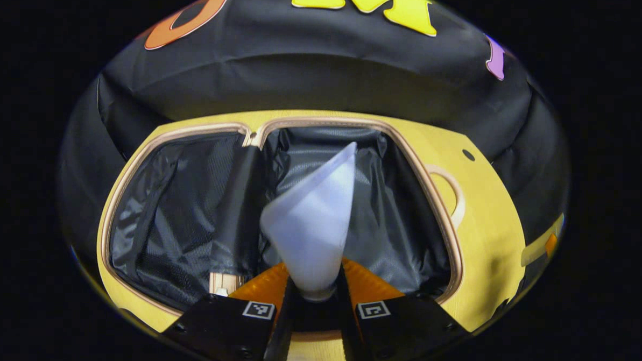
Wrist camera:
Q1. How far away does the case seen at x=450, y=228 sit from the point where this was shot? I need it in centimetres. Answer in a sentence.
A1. The distance from the camera to the case seen at x=450, y=228 is 13.9 centimetres.

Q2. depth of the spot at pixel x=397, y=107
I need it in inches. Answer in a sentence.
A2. The camera sees the spot at pixel x=397, y=107 at a depth of 15.2 inches.

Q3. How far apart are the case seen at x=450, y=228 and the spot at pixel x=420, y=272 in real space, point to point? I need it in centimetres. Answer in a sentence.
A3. The segment joining the case seen at x=450, y=228 and the spot at pixel x=420, y=272 has a length of 7.3 centimetres.

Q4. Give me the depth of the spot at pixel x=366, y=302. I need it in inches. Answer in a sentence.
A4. Looking through the camera, the spot at pixel x=366, y=302 is about 2.6 inches away.

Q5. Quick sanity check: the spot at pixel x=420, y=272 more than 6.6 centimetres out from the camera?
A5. yes

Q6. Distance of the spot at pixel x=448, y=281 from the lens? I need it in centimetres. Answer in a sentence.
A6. The depth of the spot at pixel x=448, y=281 is 11.4 centimetres.

